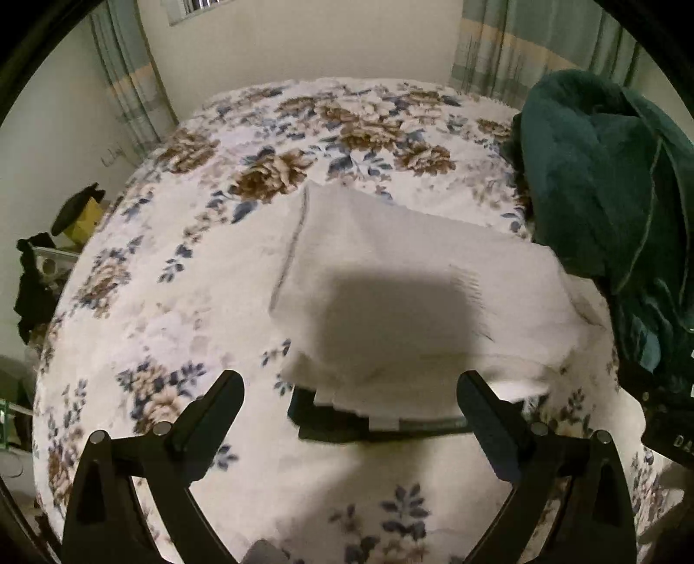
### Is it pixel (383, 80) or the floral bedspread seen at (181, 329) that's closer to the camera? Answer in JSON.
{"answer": "floral bedspread seen at (181, 329)"}

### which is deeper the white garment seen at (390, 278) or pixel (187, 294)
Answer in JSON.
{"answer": "pixel (187, 294)"}

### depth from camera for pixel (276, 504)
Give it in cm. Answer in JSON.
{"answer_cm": 21.8}

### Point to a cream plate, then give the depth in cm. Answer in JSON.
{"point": null, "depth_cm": null}

